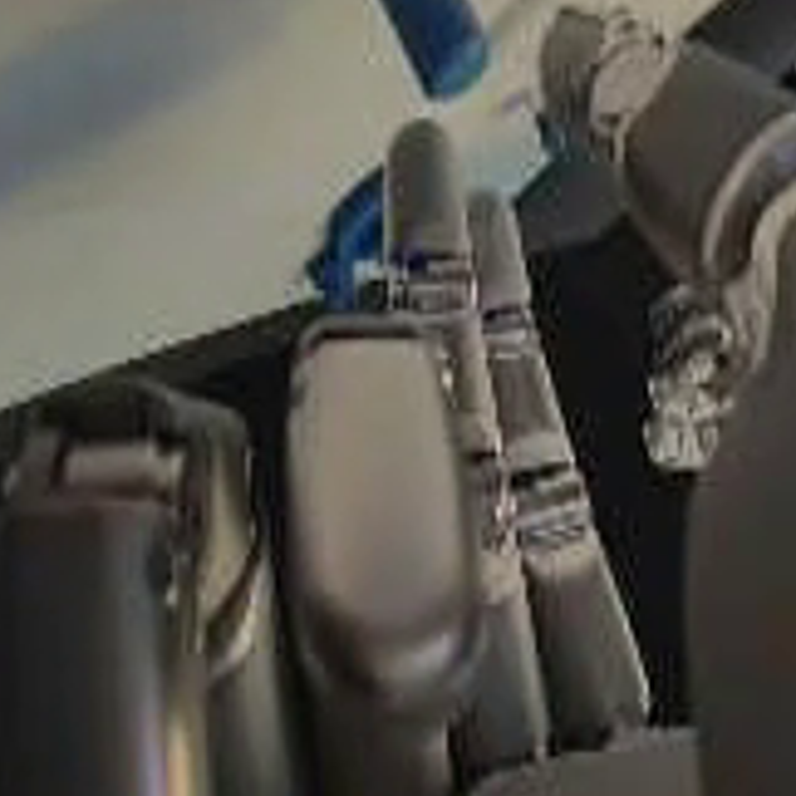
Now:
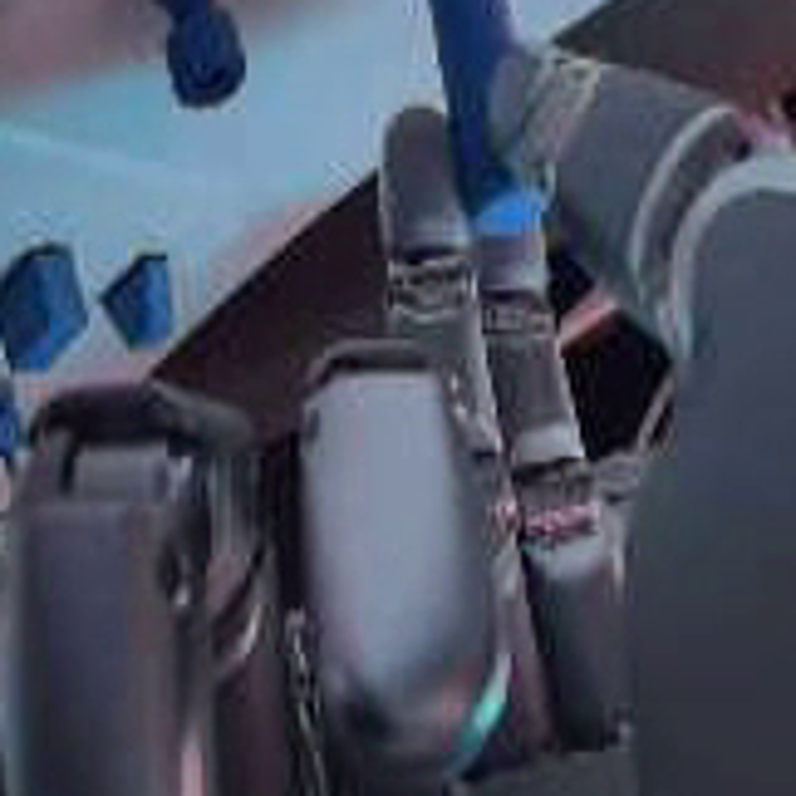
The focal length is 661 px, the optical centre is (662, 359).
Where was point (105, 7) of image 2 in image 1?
out of view
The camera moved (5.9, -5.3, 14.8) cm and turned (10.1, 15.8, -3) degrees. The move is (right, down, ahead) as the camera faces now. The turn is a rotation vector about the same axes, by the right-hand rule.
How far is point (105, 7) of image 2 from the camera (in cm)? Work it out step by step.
In image 1: out of view, so can't triangulate
Estimated depth ≈ 8.4 cm
